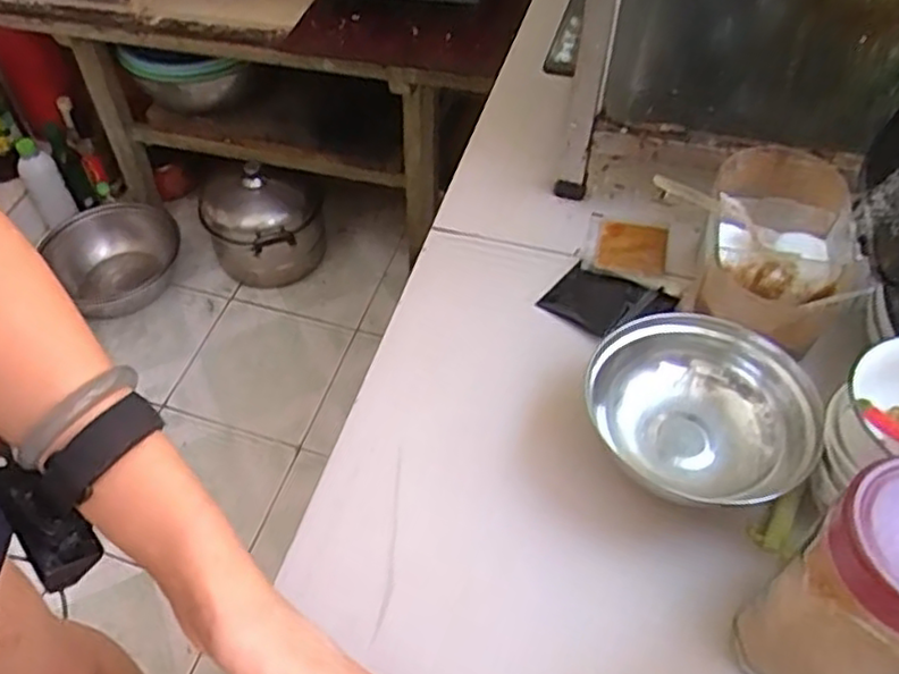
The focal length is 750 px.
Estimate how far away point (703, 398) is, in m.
0.477
